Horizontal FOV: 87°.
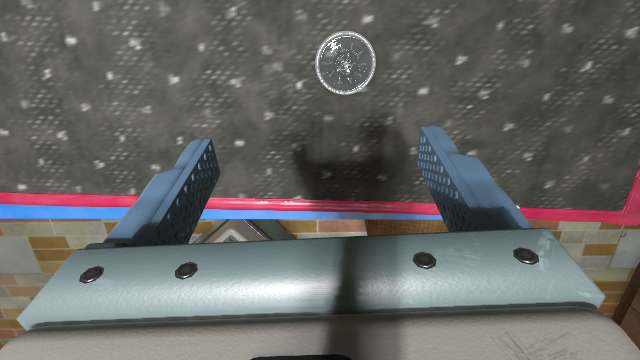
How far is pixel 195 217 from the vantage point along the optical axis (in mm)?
135

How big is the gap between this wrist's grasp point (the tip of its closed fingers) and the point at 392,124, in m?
0.28

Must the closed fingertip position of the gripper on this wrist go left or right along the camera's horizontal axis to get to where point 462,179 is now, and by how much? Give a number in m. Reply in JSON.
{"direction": "right", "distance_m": 0.051}

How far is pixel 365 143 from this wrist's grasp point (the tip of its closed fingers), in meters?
0.28

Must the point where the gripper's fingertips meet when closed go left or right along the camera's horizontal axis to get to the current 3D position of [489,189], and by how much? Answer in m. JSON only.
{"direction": "right", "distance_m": 0.057}

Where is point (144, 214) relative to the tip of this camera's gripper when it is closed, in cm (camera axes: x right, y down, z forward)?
(-5.5, 2.5, -5.3)

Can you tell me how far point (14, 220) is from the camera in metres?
1.29

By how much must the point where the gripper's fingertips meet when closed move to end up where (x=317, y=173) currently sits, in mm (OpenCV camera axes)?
(-2, 5, 287)

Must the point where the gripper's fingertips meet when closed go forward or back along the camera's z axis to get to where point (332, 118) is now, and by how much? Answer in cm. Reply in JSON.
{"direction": "forward", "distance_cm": 25.8}

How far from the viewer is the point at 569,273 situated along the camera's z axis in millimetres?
65

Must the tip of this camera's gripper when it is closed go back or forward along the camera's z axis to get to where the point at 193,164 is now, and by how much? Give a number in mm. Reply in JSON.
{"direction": "back", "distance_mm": 24}

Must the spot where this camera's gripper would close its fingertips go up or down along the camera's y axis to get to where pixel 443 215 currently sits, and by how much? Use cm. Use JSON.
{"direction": "down", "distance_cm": 2.8}

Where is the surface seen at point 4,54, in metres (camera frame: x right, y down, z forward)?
(-0.368, -0.146, 0.395)

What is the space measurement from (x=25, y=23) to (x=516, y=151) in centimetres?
60.4

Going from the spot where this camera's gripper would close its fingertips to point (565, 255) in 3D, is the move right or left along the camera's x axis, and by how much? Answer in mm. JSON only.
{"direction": "right", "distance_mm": 52}

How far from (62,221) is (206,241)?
2.106ft

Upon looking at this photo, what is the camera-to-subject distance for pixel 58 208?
18.88 inches

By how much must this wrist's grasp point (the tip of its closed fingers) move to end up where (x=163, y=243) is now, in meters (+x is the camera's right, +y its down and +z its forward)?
(-0.048, 0.034, -0.055)

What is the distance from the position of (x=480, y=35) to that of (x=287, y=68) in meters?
0.22

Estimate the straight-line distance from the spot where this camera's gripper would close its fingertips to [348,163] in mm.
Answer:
284
